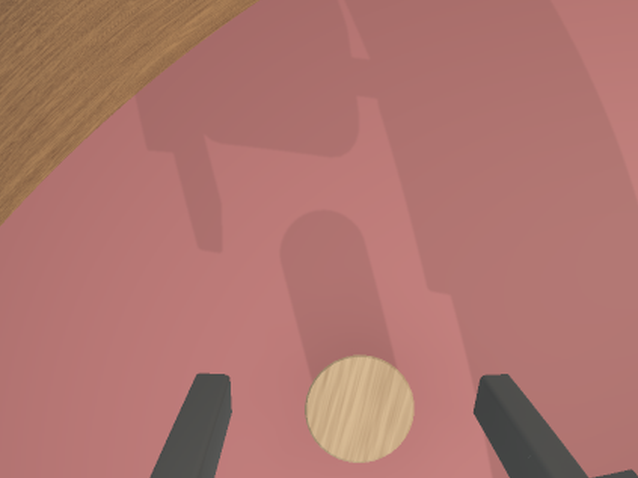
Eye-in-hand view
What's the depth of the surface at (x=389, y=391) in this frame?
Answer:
135 mm
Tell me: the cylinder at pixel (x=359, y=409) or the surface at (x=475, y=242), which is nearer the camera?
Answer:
The cylinder at pixel (x=359, y=409)
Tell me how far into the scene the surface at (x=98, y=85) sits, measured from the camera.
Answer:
1428 mm
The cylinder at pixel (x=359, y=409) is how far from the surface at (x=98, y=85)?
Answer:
1629 mm
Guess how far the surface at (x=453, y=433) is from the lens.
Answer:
167 mm
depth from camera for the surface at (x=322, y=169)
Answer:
207 mm
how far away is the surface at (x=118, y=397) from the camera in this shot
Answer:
185 mm
